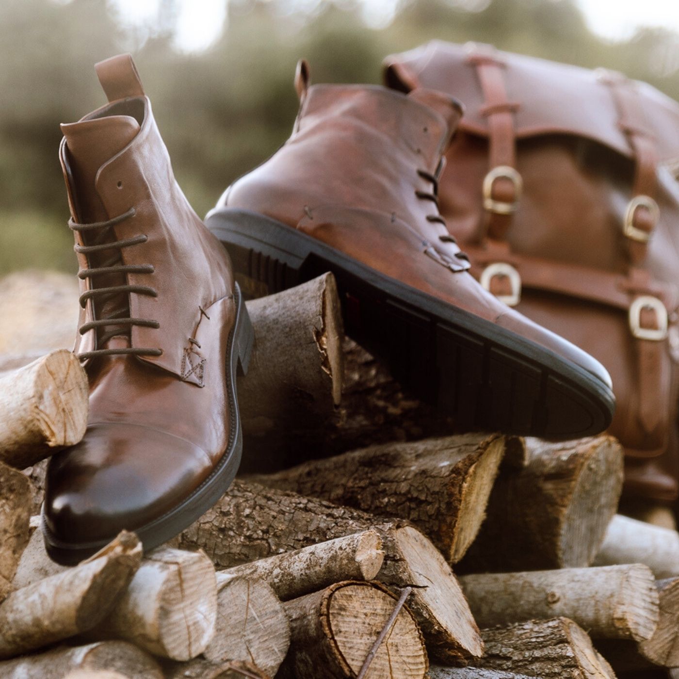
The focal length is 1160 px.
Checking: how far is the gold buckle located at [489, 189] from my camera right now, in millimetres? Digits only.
1045
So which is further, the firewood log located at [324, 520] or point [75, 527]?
firewood log located at [324, 520]
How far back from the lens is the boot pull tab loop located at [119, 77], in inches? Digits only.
28.0
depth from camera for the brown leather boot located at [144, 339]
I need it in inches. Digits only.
25.8
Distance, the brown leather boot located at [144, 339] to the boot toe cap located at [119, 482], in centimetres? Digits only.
10.0
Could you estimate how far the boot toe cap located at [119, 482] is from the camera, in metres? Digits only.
0.584
